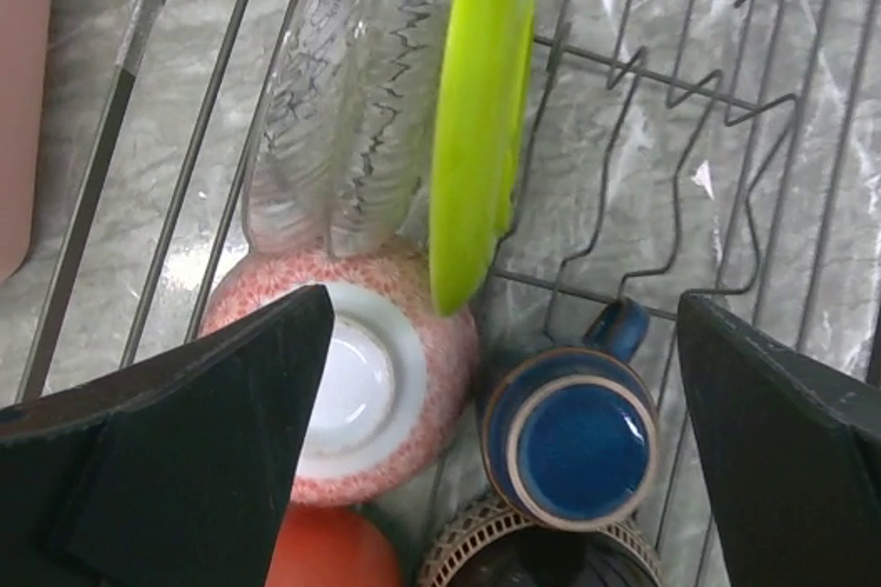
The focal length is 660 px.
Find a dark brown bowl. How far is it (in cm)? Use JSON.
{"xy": [531, 582], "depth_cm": 23.8}
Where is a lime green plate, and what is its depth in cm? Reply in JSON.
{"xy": [481, 90], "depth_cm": 17.7}
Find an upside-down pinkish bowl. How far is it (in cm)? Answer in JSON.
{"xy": [356, 382], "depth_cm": 22.3}
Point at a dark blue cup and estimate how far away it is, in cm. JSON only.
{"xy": [573, 439], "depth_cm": 21.1}
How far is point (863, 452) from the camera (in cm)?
6.6
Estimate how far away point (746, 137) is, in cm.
34.0
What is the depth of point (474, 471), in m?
0.307
